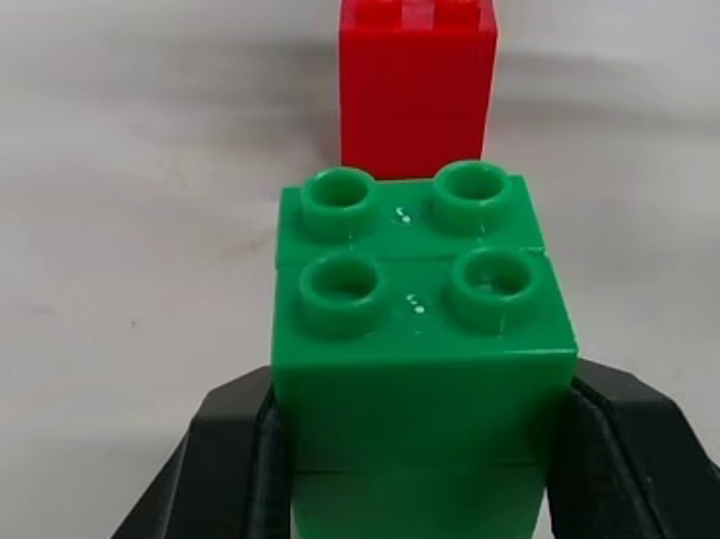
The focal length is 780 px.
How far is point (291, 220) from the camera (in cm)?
10.1
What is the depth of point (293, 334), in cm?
8.4
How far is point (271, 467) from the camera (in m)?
0.076
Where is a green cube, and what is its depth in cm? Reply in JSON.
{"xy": [420, 345], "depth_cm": 8.1}
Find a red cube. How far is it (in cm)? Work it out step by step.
Location: (416, 55)
Endpoints: (338, 64), (495, 64)
Size in the image = 495 - 338 = 157 px
Physical size: about 3.2 cm
Depth = focal length * physical size / size in the image = 780 * 3.2 / 157 = 15.9 cm
